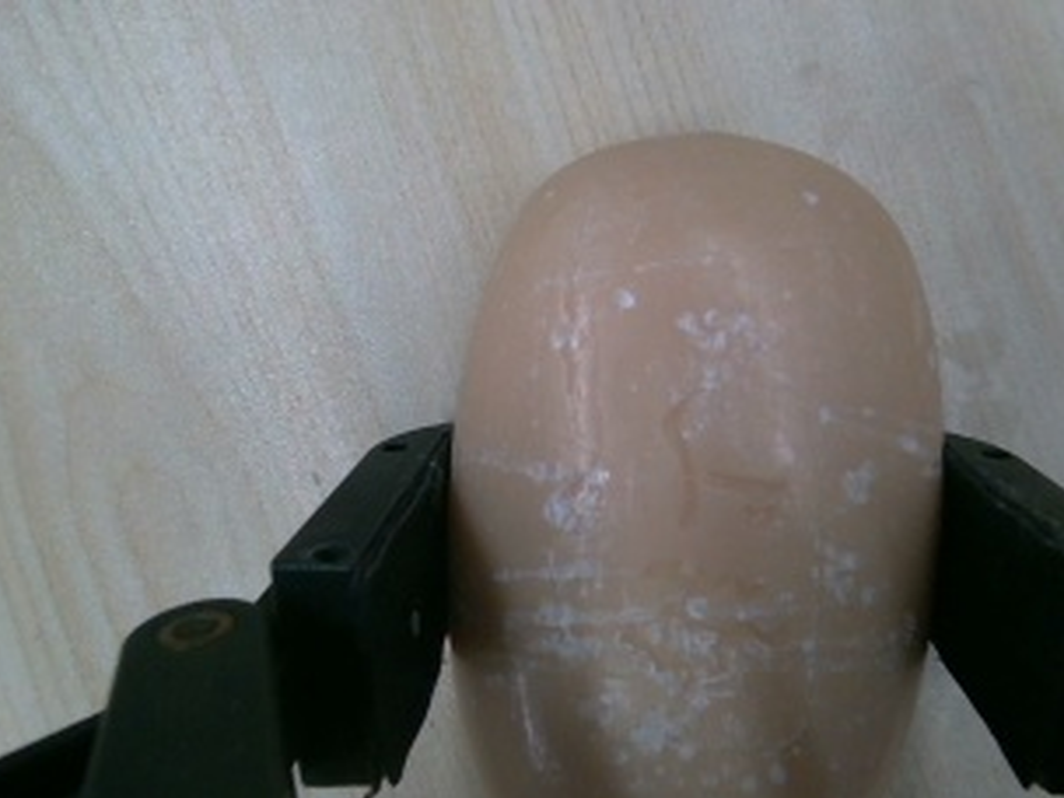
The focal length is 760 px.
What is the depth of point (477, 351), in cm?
7.9
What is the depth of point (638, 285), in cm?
7.1
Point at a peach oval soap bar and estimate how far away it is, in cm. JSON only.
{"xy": [698, 432], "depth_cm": 6.9}
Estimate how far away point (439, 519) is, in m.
0.08
